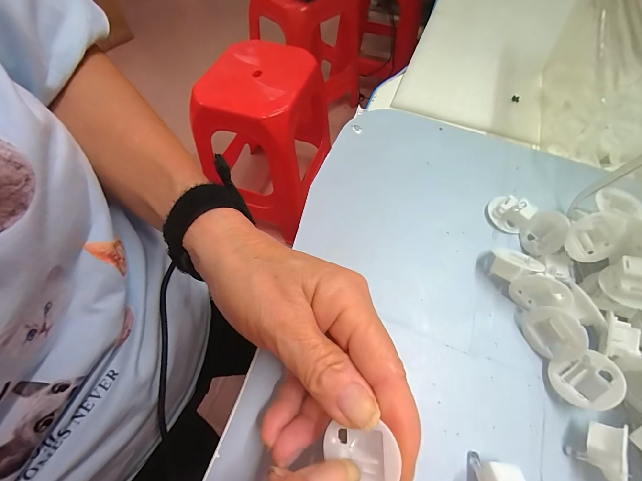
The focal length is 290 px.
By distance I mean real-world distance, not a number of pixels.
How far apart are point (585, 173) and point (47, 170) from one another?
38.2 cm

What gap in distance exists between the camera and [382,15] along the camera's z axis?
5.673 feet

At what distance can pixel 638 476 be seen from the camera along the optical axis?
15.9cm

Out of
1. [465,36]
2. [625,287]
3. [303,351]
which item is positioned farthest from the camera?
[465,36]

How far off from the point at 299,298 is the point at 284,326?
0.045 feet

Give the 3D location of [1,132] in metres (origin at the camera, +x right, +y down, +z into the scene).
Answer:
(-0.153, -0.052, 0.141)

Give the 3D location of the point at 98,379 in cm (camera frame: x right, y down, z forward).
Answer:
(-17.0, 10.6, 22.5)

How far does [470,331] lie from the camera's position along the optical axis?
0.645ft

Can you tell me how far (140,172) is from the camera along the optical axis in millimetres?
191

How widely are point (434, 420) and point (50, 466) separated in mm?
255

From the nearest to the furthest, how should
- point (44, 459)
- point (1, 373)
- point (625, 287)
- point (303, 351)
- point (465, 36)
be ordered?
point (303, 351) → point (1, 373) → point (625, 287) → point (44, 459) → point (465, 36)

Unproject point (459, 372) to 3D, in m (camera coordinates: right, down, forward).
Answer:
(0.087, 0.083, 0.185)

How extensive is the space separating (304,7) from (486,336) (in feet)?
3.663

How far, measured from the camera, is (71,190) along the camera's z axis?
0.173 m

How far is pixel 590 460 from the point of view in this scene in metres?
0.158

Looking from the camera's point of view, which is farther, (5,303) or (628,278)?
(628,278)

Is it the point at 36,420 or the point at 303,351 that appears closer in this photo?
the point at 303,351

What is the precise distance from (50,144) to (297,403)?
0.194 m

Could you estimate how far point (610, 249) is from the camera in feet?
0.616

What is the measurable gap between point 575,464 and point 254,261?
209 millimetres

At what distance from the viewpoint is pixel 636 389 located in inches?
6.70

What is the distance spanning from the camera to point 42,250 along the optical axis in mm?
157

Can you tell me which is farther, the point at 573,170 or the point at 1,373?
the point at 573,170
